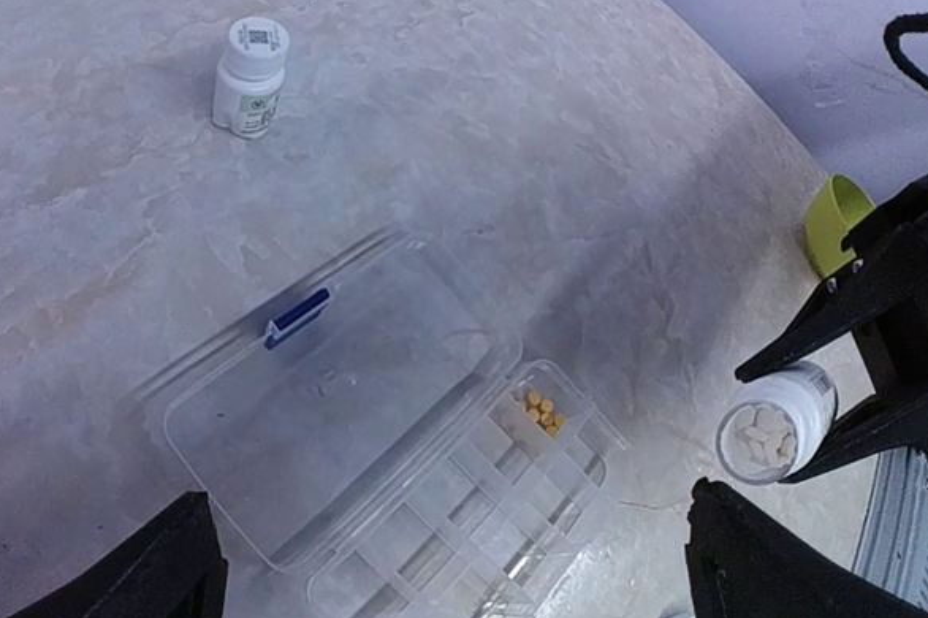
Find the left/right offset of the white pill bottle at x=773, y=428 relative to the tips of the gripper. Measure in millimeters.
right 91 millimeters

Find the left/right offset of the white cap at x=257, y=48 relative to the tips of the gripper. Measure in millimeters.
left 74 millimeters

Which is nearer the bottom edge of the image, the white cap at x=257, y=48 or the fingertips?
the fingertips

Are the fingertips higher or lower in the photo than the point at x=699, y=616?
higher

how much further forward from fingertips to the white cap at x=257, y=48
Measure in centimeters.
15.2 centimeters

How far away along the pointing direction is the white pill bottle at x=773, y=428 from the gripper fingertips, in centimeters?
3.4 centimeters

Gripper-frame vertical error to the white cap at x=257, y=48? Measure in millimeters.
up 69 millimeters

